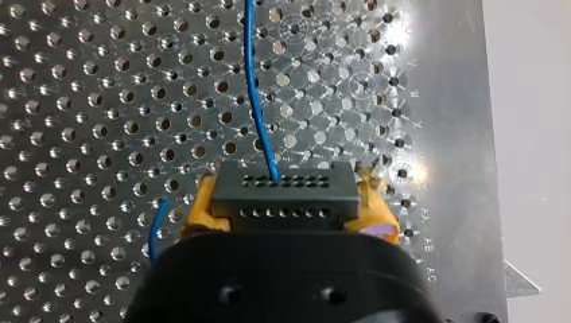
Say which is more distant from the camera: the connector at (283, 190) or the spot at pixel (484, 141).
The spot at pixel (484, 141) is the more distant one.
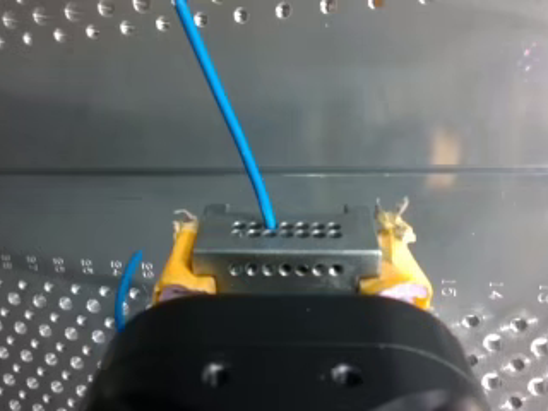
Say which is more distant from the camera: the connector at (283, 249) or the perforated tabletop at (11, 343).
The perforated tabletop is the more distant one.
